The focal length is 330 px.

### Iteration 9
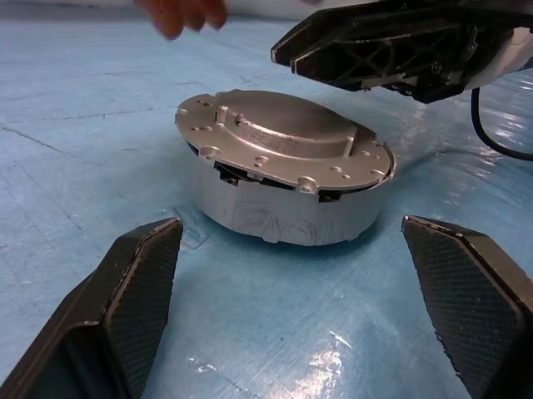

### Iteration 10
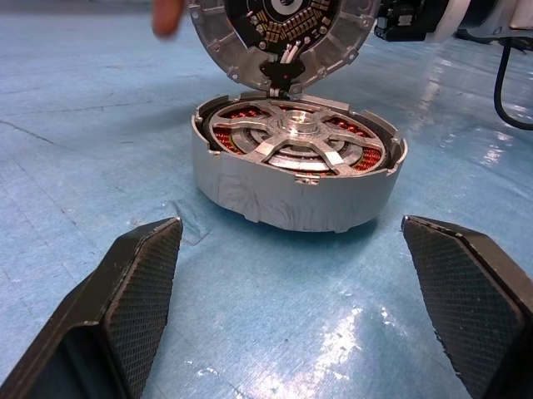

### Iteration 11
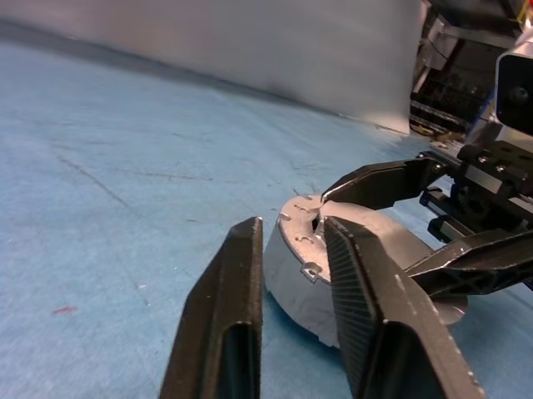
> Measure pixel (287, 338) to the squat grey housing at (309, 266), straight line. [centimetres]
Roughly 3.2 centimeters.
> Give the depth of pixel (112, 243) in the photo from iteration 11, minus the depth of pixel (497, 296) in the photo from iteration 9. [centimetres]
8.2 centimeters.
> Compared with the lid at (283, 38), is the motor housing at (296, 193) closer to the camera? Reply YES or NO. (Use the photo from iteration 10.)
YES.
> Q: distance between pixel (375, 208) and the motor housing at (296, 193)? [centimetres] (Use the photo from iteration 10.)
Roughly 3.6 centimeters.
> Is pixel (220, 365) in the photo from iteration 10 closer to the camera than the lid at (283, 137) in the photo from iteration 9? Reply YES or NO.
YES.
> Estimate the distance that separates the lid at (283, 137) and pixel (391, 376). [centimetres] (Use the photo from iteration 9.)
Roughly 8.5 centimeters.
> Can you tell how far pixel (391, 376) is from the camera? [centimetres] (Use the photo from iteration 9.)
Roughly 9.5 centimeters.
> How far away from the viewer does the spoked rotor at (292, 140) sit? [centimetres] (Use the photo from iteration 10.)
Roughly 13.0 centimeters.
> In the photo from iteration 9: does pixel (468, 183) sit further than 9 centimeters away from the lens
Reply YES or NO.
YES.
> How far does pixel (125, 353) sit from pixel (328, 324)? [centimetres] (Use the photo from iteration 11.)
Roughly 7.2 centimeters.
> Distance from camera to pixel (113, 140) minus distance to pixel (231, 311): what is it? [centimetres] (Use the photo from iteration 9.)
Roughly 7.9 centimeters.
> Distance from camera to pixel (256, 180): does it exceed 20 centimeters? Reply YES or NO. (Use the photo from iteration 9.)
NO.
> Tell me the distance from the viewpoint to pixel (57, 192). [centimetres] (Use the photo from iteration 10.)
Roughly 13.2 centimeters.
